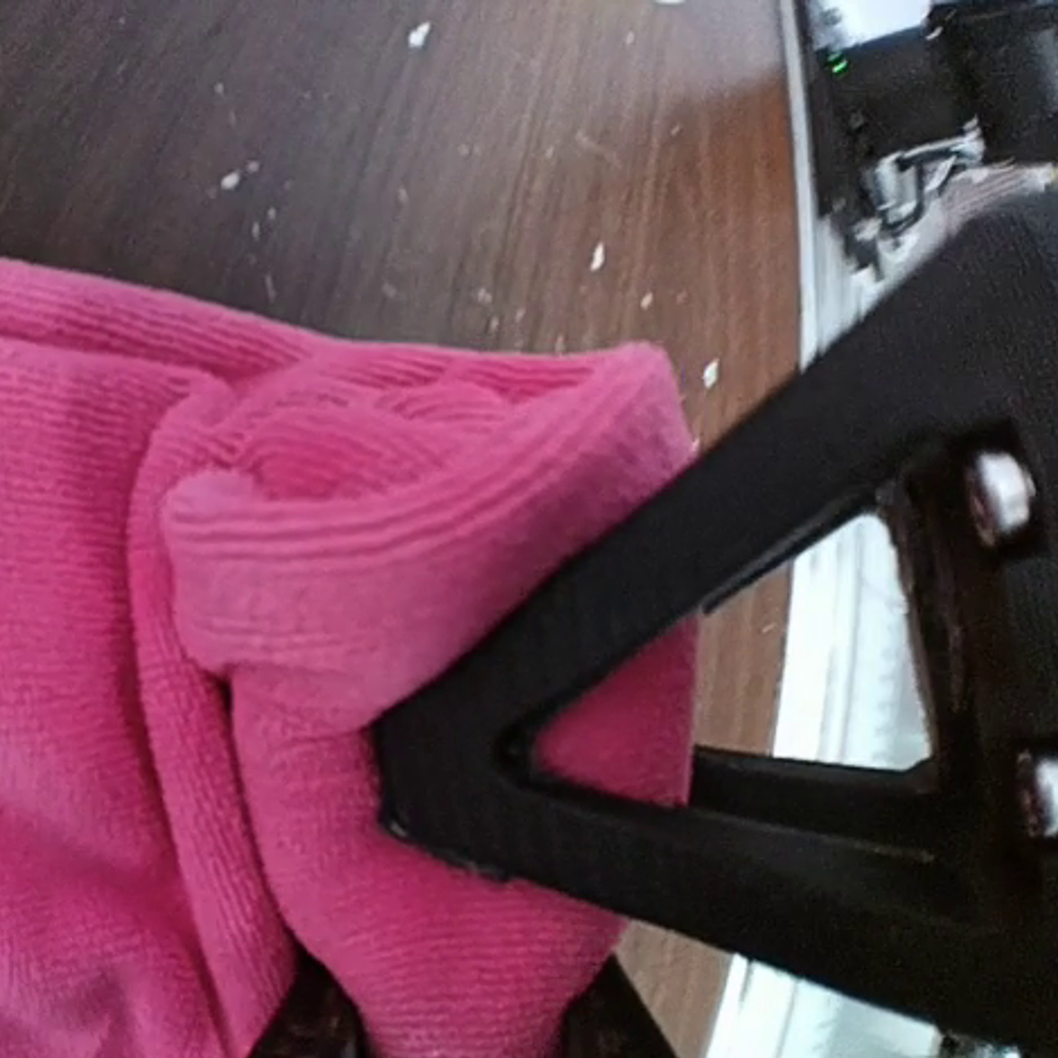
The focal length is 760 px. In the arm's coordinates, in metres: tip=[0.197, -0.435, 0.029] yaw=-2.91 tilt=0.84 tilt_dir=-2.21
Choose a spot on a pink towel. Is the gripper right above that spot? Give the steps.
Pink towel: at (84, 558)
Spot straight below the gripper: (368, 910)
Offset right in the picture ≈ -0.043 m
Offset up in the picture ≈ 0.052 m
Picture right, in the arm's axes = (cos(yaw), sin(yaw)) = (cos(-2.91), sin(-2.91)) = (-0.973, -0.230)
Picture up, in the arm's axes = (-sin(yaw), cos(yaw)) = (0.230, -0.973)
Move = offset right × picture right + offset up × picture up = -0.043 × (-0.973, -0.230) + 0.052 × (0.230, -0.973) = (0.054, -0.041) m
Target = tip + move = (0.197, -0.435) + (0.054, -0.041) = (0.251, -0.476) m
Distance to move = √(0.054² + (-0.041)²) = 0.068 m
Lined up (within 0.02 m)? 0.068 ≥ 0.02, so no
